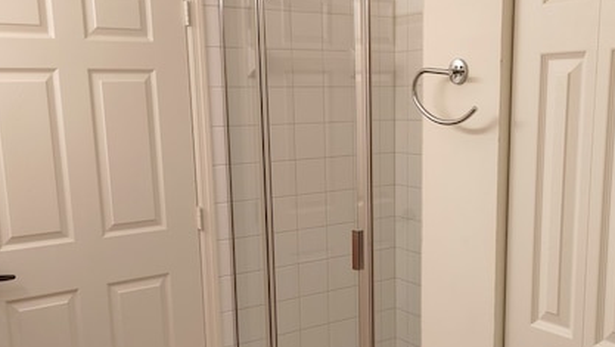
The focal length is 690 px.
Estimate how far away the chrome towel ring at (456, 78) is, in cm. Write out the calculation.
Endpoints: (436, 67), (450, 126)
Real size ≈ 13.0 cm
Size in pixels = sqrt((450 - 436)^2 + (126 - 67)^2) = 61 px
Depth = focal length * real size / size in pixels = 690 * 13.0 / 61 = 147.0 cm
